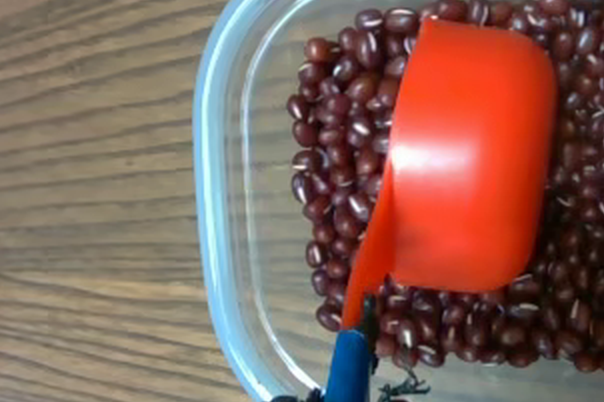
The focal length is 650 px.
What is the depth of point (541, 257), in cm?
16.4
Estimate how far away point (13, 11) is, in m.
0.258
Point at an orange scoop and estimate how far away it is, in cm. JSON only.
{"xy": [451, 235], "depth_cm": 14.0}
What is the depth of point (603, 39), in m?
0.151
